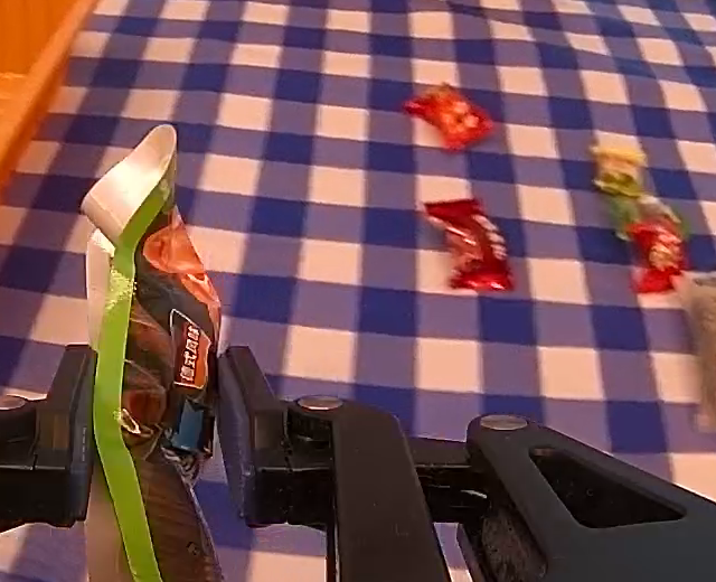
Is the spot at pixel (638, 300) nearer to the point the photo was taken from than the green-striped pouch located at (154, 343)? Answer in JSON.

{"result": false}

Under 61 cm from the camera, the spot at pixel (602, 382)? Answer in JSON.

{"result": true}

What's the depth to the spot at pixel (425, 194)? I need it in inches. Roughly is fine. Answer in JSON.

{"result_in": 17}

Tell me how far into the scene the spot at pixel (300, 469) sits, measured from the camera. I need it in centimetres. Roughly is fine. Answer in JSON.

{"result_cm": 10}

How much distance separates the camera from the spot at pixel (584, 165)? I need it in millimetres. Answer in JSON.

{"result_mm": 468}

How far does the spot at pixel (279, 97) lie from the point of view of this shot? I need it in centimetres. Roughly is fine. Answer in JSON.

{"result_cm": 48}

